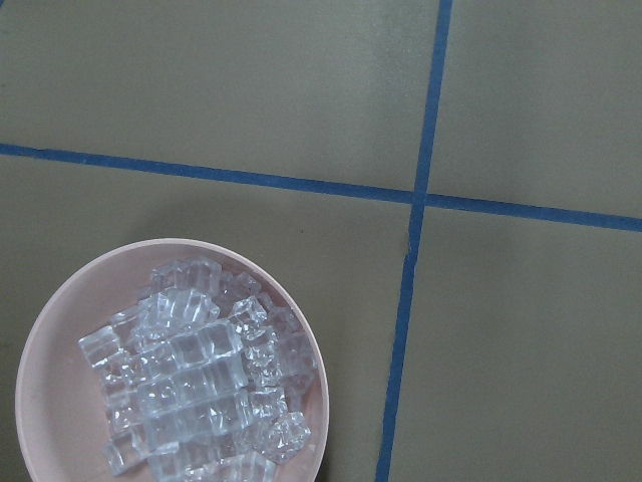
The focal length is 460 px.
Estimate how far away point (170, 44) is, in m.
0.406
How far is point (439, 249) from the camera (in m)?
0.365
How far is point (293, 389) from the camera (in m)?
0.322
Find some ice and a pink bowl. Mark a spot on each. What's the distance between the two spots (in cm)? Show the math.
Ice: pixel (286, 437), depth ≈ 32.0 cm
Pink bowl: pixel (63, 434), depth ≈ 32.2 cm
Difference in the image plane ≈ 15.5 cm
Depth difference = 32.2 - 32.0 = 0.2 cm
Distance = √(difference in the image plane² + depth difference²) = √(15.5² + 0.2²) = 15.5 cm
